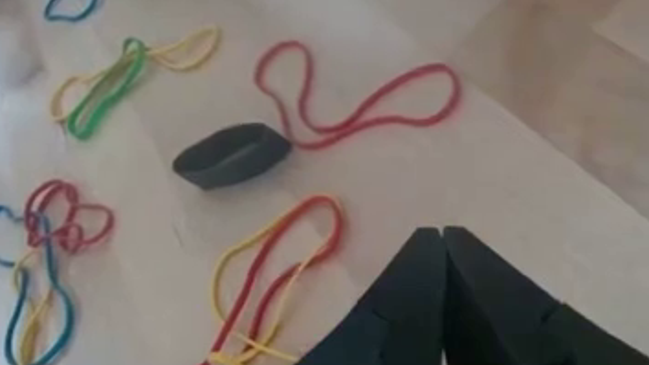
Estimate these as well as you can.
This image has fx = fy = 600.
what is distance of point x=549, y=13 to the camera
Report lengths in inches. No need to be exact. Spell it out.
ten inches
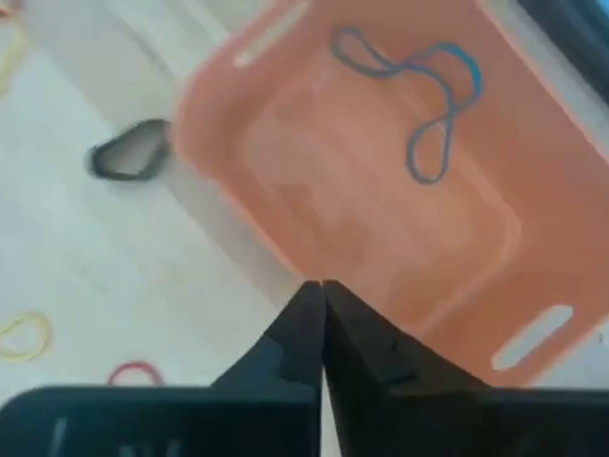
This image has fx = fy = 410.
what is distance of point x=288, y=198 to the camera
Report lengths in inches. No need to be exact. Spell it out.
ten inches
